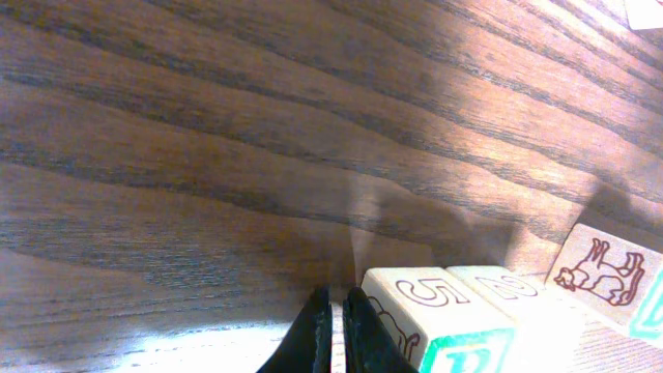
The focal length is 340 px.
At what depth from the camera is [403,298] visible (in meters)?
0.083

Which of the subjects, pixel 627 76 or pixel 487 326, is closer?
pixel 487 326

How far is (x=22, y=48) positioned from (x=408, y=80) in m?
0.077

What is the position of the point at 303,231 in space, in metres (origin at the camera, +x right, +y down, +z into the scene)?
(-0.008, 0.011, 0.086)

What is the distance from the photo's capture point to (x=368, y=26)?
0.077 metres

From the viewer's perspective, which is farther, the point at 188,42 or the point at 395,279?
the point at 395,279

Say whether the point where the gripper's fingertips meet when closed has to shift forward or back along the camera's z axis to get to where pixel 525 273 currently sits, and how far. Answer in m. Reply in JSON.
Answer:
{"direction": "forward", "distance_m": 0.035}

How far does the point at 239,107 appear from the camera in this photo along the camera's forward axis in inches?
2.82

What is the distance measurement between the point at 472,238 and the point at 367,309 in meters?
0.054

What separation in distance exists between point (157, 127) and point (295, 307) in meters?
0.057

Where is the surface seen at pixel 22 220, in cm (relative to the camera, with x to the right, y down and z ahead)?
(-5.8, 0.6, 6.2)

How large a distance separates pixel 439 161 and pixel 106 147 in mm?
82

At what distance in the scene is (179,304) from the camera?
0.260ft

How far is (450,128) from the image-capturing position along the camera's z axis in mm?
95

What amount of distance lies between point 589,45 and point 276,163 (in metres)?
0.109

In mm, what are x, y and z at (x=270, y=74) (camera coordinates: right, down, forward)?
(-14, -24, 72)

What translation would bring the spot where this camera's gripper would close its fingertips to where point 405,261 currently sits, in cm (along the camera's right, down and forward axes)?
(2.3, -1.1, 0.8)

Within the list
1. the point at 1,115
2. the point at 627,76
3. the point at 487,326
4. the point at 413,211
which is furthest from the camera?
the point at 627,76

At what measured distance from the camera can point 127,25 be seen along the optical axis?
0.197 ft

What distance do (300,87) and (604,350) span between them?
21.7cm

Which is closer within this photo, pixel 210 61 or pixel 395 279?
pixel 210 61

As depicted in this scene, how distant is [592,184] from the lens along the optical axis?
0.429 feet

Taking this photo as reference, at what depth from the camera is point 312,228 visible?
8.7cm

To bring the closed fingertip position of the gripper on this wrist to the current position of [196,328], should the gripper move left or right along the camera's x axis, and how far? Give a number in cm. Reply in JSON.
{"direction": "left", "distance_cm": 3.3}

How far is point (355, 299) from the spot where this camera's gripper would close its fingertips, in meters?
0.016

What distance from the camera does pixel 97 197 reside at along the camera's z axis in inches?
2.60

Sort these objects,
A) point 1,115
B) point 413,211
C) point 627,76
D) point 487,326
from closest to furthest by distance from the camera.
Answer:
point 1,115 → point 487,326 → point 413,211 → point 627,76
